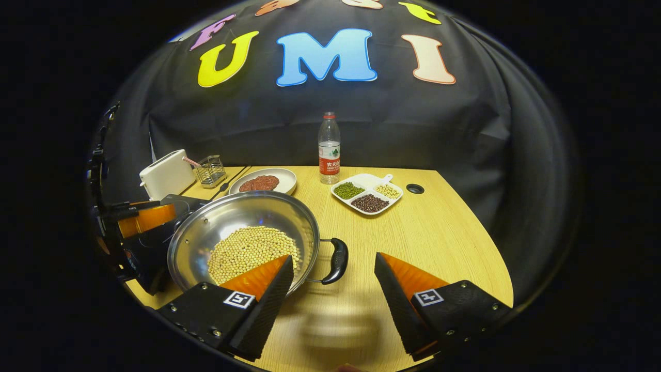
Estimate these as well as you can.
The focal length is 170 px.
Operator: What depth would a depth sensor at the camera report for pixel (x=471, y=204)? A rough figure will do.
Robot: 46 centimetres.
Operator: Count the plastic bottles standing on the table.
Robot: One
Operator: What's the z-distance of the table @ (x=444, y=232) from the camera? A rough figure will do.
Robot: 27 centimetres.
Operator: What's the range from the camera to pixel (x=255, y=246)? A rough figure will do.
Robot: 25 centimetres.
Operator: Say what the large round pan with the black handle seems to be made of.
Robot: Shiny metal, likely stainless steel
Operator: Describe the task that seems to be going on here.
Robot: Handling or sorting beans and grains
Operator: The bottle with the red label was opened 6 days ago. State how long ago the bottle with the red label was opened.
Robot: 6 days ago
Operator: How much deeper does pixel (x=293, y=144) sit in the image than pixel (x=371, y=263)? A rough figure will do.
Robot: 33 centimetres.
